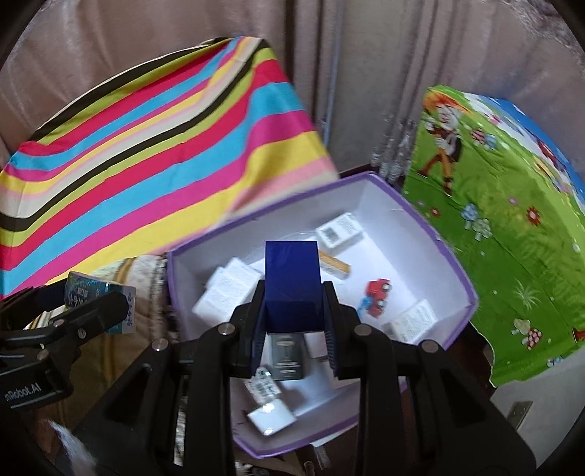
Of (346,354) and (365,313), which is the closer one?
(346,354)

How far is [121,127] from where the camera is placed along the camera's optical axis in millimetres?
440

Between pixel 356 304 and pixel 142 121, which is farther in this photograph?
pixel 142 121

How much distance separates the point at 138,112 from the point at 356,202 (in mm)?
631

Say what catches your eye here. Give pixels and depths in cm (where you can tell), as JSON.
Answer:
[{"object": "green cartoon-printed box", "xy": [504, 234]}, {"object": "dark blue block", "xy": [291, 278], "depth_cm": 10.5}, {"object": "dark carton", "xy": [287, 357], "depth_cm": 23.8}, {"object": "yellow-striped carton", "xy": [335, 265], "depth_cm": 31.6}]

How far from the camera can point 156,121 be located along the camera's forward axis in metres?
0.435

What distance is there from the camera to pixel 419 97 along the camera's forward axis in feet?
2.240

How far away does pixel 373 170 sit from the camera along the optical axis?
113.3cm

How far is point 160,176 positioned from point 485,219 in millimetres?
646

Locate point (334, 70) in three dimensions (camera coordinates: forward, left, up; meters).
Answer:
(0.595, -0.127, 0.516)

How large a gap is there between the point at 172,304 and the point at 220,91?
431 millimetres

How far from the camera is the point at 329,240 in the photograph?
1.075 feet

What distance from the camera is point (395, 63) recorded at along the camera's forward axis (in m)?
0.649

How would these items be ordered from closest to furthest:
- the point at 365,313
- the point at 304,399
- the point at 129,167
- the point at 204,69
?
the point at 304,399, the point at 365,313, the point at 129,167, the point at 204,69

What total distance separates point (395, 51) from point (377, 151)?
53.5 cm

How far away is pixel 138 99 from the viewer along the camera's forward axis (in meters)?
0.470

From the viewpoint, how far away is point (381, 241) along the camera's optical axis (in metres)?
0.354

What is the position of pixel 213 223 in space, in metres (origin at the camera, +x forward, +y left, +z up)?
(0.262, 0.100, 0.006)
